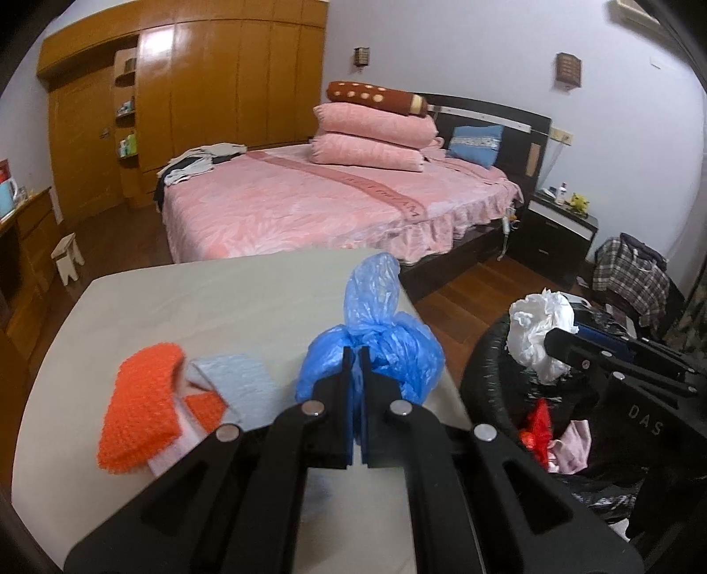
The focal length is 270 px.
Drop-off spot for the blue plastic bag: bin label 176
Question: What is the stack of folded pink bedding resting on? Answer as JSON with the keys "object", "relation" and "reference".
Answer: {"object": "stack of folded pink bedding", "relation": "on", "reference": "bed"}

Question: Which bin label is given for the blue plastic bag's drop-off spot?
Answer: Bin label 176

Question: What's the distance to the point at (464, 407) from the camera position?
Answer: 252 mm from the camera.

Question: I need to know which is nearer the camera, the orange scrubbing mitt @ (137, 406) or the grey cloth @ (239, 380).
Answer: The orange scrubbing mitt is closer to the camera.

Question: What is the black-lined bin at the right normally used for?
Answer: It is normally used for holding rubbish until it is thrown away.

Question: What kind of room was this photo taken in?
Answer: It was taken in a bedroom.

